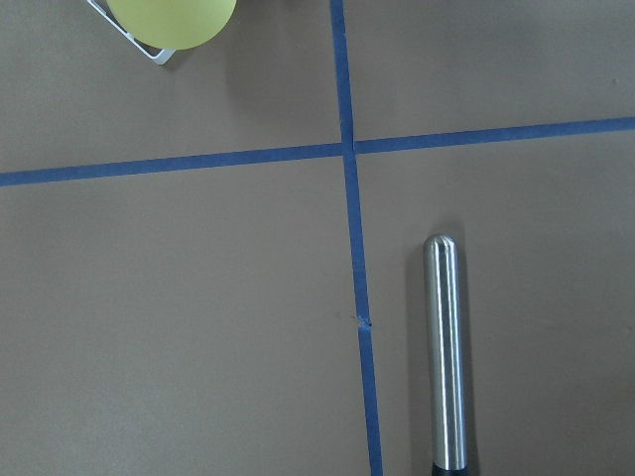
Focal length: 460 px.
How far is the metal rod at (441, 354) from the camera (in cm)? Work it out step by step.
Actual size ≈ 2.3 cm
Endpoints: (430, 355), (460, 354)
Size in pixels = √((460 − 430)² + (355 − 354)²) = 30 px
Depth = focal length × actual size ÷ size in pixels = 460 × 2.3 ÷ 30 = 35.3 cm
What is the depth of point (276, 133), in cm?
34.9
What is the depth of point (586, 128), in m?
0.349
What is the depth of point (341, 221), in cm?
35.4
